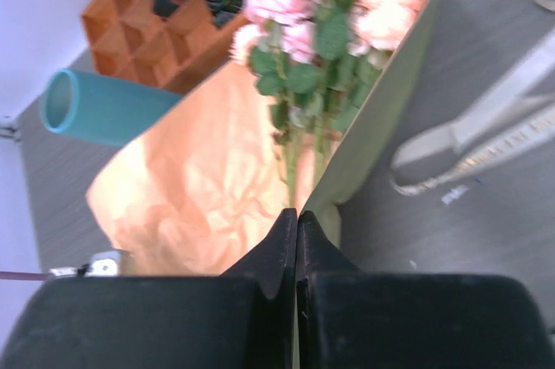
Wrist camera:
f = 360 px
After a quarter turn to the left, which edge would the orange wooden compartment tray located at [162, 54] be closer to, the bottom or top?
bottom

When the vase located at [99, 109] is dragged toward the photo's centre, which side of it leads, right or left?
right

